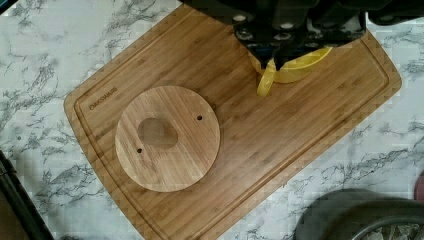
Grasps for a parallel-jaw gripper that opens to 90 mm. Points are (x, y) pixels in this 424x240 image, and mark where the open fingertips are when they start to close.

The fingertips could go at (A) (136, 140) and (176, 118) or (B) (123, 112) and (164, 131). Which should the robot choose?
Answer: A

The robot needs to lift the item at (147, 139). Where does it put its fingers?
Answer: [[150, 153], [166, 113]]

